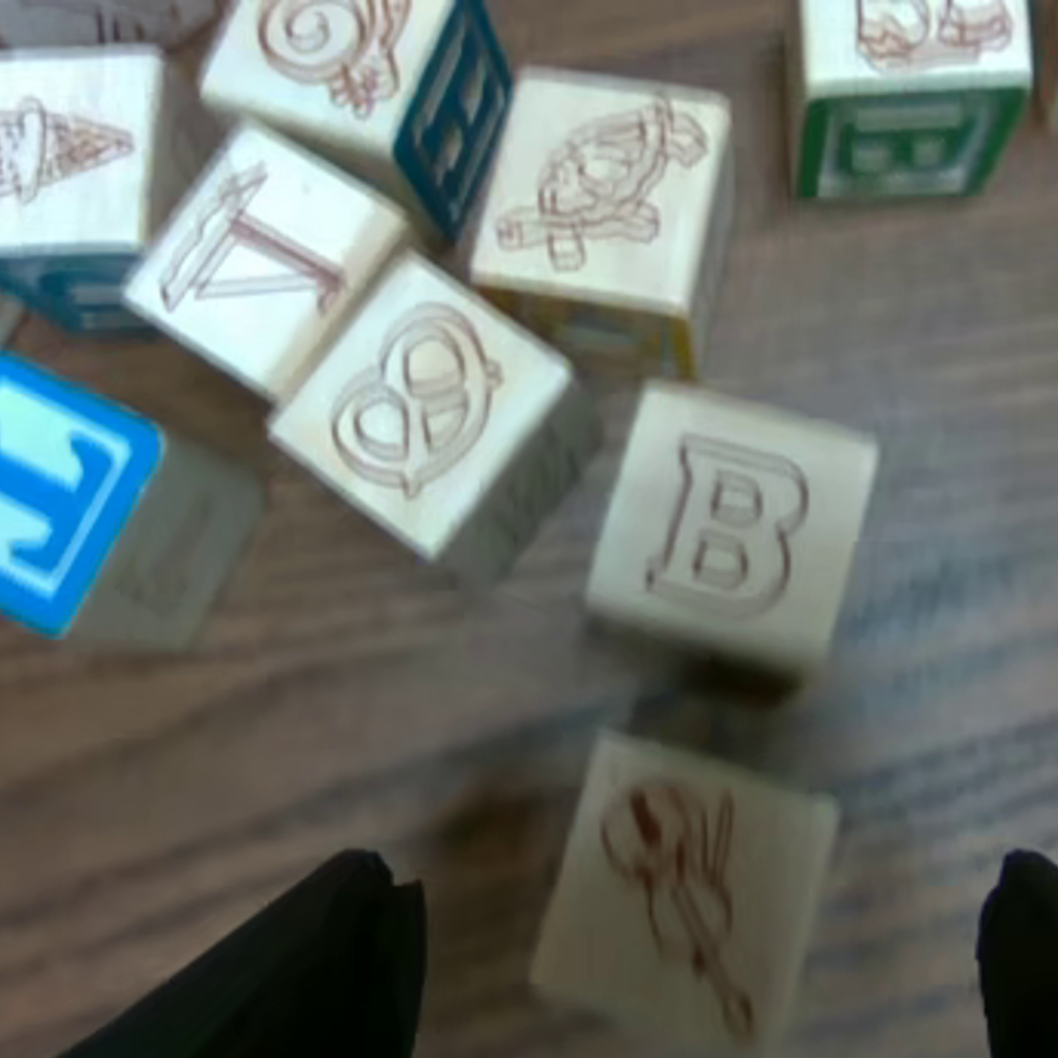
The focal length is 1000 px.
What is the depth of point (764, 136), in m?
0.162
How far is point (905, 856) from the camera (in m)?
0.142
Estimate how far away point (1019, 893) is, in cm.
8.4
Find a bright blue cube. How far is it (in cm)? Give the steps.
Position in the image: (26, 490)
Opposite edges: (18, 623), (130, 411)
Size in the image = √((130 − 18)² + (623 − 411)²) = 240 px
True size ≈ 3.1 cm
Depth = focal length × true size ÷ size in the image = 1000 × 3.1 ÷ 240 = 12.9 cm
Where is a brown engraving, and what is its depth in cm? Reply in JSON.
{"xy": [684, 878], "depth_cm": 11.7}
